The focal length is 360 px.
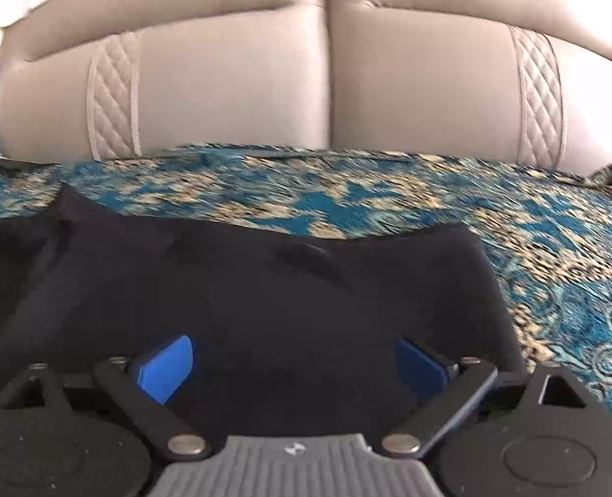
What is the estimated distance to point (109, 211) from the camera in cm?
27.8

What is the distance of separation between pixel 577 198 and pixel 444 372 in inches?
16.71

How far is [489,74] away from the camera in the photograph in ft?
1.491

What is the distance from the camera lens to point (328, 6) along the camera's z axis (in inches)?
19.51

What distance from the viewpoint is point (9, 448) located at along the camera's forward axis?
41 millimetres

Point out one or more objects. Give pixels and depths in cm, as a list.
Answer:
- cover (571,281): 22.1 cm
- pants (250,291): 21.2 cm

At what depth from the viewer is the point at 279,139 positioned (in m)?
0.511

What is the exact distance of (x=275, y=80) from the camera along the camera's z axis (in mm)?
486

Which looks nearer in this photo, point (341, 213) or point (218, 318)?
point (218, 318)

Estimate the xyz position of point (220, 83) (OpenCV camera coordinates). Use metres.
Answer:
(-0.121, -0.239, 0.483)

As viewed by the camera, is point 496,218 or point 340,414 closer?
point 340,414

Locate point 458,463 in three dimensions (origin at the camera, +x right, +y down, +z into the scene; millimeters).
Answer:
(26, 36, 50)

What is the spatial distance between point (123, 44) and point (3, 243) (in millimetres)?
398

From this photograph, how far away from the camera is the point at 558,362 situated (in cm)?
16.6

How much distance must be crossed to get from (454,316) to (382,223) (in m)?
0.121

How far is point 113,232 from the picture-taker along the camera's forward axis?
24.4 centimetres

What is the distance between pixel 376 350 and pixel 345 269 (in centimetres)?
6.4

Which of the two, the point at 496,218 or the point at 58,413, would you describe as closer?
the point at 58,413
